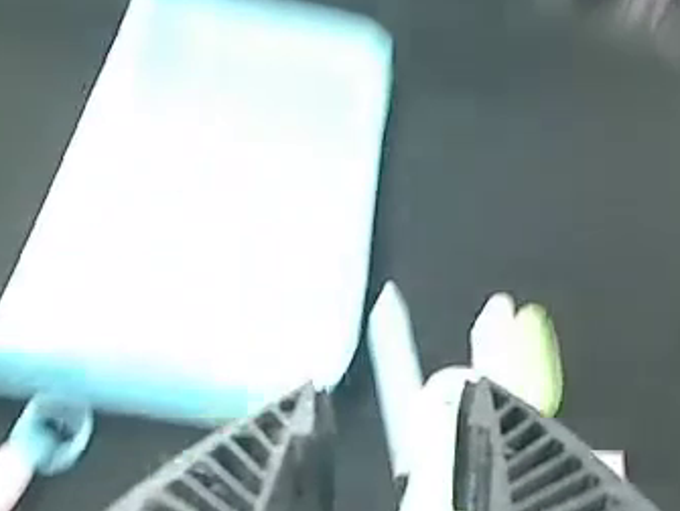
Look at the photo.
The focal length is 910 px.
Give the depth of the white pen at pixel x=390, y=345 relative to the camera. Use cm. 36.1
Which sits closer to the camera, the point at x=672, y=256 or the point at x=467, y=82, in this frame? point at x=672, y=256
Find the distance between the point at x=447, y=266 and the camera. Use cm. 37.9
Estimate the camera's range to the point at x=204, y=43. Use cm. 46.6
